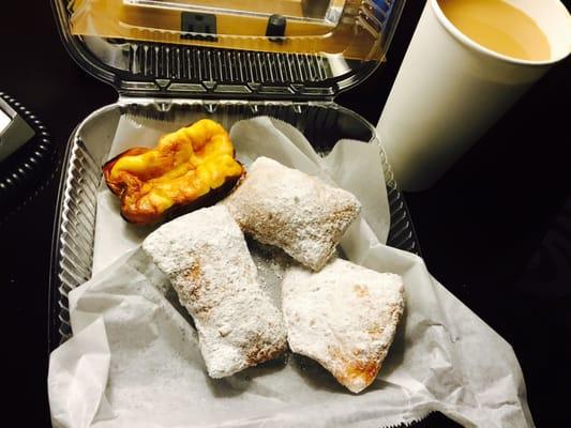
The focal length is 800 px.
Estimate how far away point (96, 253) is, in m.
0.521
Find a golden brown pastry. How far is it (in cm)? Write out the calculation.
Location: (174, 172)
Opposite edges: (115, 194), (234, 150)
Size in the image = sqrt((234 - 115)^2 + (194 - 150)^2) = 127 px
Physical size: about 8.5 cm
Depth = focal length * physical size / size in the image = 800 * 8.5 / 127 = 53.5 cm
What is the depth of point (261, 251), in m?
0.547
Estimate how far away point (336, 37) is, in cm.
61.7
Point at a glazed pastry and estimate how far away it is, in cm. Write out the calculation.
Location: (220, 289)
Opposite edges: (181, 216), (256, 362)
Size in the image = sqrt((256 - 181)^2 + (362 - 216)^2) = 164 px
Physical size: about 10.1 cm
Depth = focal length * physical size / size in the image = 800 * 10.1 / 164 = 49.3 cm
